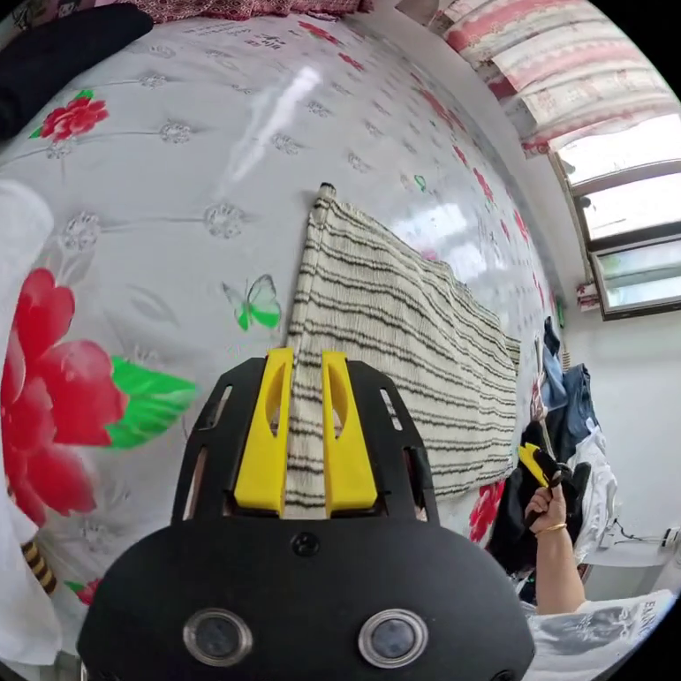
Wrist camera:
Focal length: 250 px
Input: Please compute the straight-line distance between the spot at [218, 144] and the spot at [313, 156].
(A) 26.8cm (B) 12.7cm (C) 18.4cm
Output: (B)
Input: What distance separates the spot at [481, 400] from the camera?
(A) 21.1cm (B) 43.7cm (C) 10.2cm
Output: (B)
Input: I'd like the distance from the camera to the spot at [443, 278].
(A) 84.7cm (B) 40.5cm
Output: (B)
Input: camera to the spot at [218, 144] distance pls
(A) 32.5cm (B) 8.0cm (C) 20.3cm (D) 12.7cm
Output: (C)
